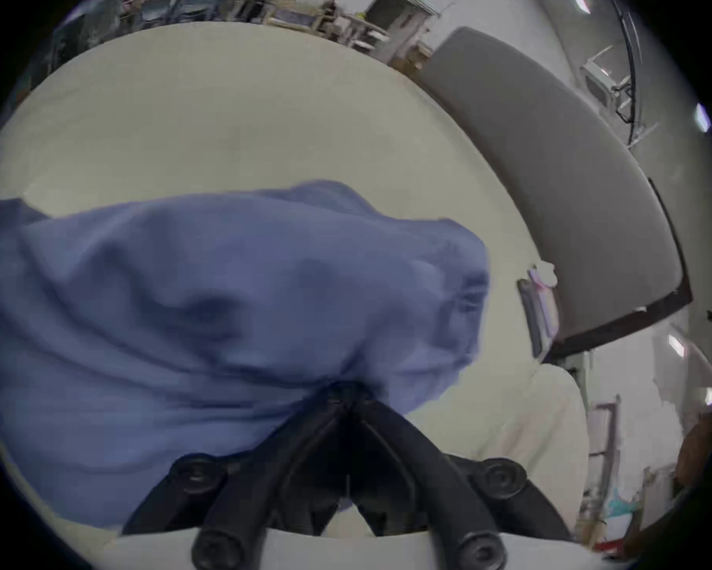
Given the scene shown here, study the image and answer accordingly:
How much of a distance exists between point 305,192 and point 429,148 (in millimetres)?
311

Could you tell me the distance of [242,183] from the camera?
0.136m

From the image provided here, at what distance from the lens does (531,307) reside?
0.321 metres

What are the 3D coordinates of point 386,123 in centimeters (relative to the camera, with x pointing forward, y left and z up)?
(29.5, -5.0, 26.1)

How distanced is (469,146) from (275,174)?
725mm

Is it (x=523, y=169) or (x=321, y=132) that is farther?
(x=523, y=169)

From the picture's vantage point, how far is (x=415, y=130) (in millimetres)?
355

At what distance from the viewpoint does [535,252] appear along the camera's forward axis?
0.512 metres

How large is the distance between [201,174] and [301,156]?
0.280 feet

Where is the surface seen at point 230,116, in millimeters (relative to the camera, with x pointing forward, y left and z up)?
(151, 121, 165)

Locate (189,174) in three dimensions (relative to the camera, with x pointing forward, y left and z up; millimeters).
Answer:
(116, 119, 80)

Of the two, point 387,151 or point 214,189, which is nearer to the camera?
point 214,189

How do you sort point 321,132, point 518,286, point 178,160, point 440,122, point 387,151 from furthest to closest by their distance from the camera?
point 440,122, point 518,286, point 387,151, point 321,132, point 178,160

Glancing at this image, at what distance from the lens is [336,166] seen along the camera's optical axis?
18.4cm

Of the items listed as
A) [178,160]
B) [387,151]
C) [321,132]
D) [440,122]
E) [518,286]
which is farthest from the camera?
[440,122]

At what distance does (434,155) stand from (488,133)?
57.1cm

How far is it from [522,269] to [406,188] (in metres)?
0.331

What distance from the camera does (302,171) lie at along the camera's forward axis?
0.163 meters

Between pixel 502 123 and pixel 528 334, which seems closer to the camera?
pixel 528 334

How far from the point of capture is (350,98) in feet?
0.936

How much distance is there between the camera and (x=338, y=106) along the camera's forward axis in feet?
0.817

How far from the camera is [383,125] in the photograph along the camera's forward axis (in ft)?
0.941

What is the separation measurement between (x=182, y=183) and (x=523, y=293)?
47.8cm
